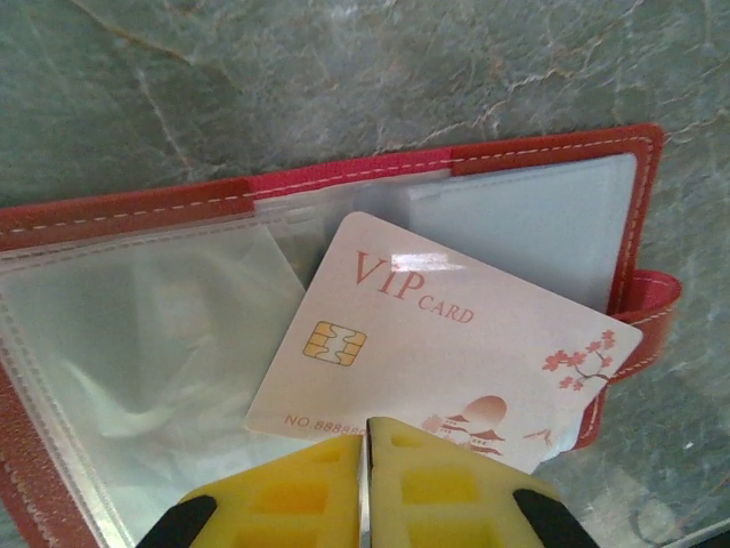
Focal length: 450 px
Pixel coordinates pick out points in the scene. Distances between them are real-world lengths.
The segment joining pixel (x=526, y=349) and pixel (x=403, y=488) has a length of 5.2 centimeters.
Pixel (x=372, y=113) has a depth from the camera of 8.7 centimeters.
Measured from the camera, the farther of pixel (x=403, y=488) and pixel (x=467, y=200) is pixel (x=467, y=200).
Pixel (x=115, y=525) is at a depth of 9.9 centimeters.
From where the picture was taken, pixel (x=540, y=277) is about 10.9 centimeters away.
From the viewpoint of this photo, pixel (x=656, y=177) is 12.0 centimeters away.
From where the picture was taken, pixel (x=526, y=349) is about 10.5 centimeters away.
